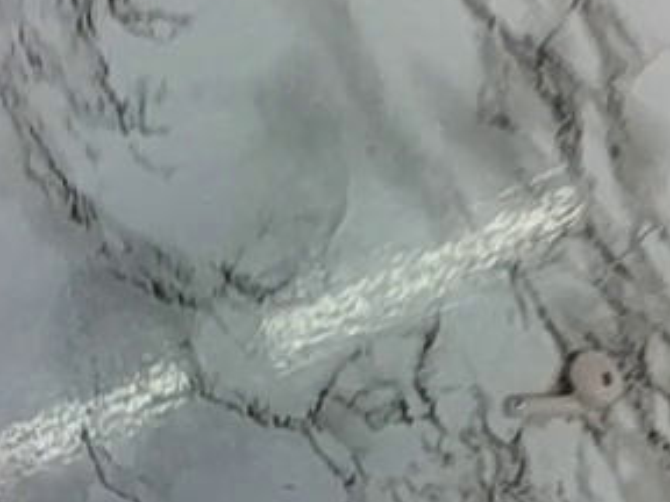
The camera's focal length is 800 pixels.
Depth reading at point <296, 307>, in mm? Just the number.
211
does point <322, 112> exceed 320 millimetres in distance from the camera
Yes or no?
No.
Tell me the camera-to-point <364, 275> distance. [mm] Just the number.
214
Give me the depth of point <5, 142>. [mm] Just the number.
204
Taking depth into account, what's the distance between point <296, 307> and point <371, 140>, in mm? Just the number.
49
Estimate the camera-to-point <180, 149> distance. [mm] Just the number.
210
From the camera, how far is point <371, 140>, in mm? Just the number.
217
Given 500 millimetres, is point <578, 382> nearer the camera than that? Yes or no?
Yes.
